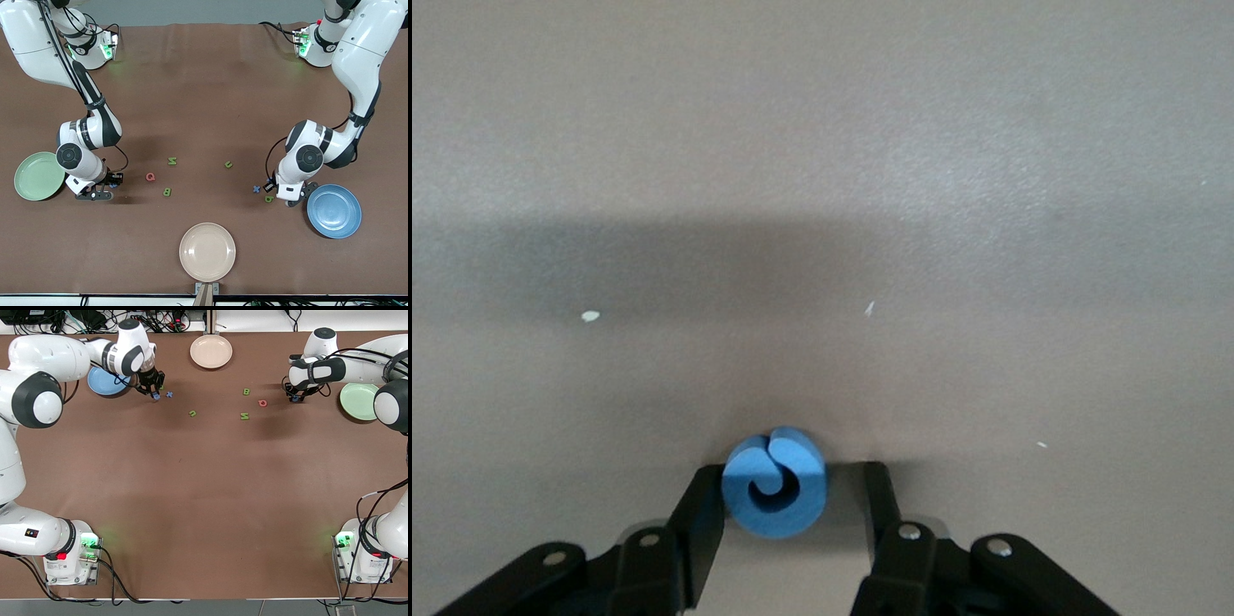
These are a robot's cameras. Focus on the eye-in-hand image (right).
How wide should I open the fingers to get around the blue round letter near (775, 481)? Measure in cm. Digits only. 3.1
